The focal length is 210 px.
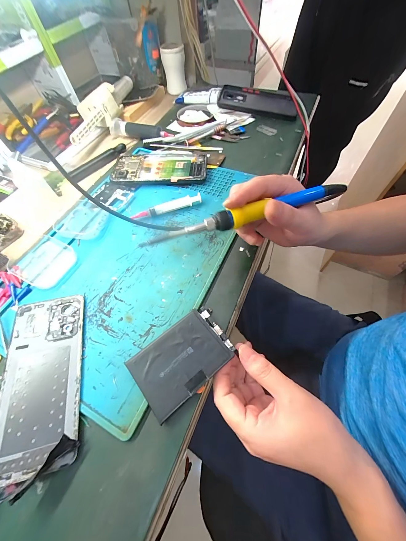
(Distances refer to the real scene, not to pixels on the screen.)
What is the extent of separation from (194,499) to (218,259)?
0.826 metres

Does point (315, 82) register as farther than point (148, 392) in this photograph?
Yes

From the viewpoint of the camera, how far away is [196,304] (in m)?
0.242

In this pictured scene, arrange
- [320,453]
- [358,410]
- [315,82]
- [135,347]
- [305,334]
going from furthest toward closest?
1. [315,82]
2. [305,334]
3. [358,410]
4. [135,347]
5. [320,453]

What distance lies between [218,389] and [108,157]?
1.407ft

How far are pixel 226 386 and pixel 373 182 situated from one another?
1452mm

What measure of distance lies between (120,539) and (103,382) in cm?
10.8

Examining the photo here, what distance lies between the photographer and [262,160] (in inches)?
14.76

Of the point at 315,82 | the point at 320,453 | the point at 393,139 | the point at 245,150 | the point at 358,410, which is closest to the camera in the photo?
the point at 320,453

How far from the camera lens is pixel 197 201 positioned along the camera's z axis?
321mm

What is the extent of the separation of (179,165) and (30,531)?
17.40 inches

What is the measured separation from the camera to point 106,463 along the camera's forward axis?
179 mm

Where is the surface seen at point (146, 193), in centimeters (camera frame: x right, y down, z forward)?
(-9.2, -12.5, 34.6)

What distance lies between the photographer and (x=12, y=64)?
16.18 inches

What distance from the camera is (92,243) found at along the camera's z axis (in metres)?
0.298

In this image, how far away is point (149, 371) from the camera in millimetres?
204

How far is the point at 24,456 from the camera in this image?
177 mm

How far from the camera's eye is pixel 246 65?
95.5 cm

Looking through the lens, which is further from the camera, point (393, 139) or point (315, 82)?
point (393, 139)

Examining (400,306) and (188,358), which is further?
(400,306)

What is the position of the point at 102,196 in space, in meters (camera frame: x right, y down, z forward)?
(-0.160, -0.118, 0.342)

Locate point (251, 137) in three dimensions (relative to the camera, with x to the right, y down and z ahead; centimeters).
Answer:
(9.4, -25.8, 41.4)

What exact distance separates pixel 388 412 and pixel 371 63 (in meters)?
0.776
